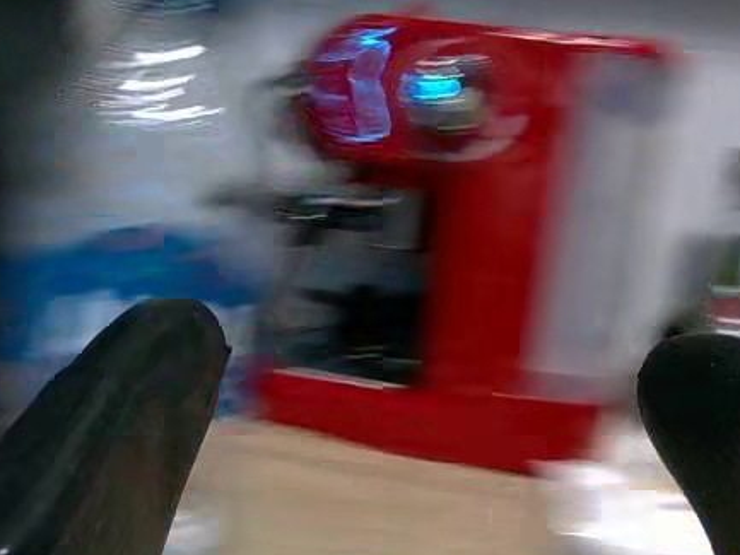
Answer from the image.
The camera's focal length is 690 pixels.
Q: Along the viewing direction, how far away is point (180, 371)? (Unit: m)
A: 0.084 metres
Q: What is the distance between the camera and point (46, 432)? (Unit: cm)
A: 6.5 centimetres
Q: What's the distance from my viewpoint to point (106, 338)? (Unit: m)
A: 0.081 metres
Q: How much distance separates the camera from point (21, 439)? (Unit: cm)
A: 6.5 centimetres
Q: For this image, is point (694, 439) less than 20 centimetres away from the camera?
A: yes
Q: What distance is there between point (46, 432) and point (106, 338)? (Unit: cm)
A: 1.8 centimetres
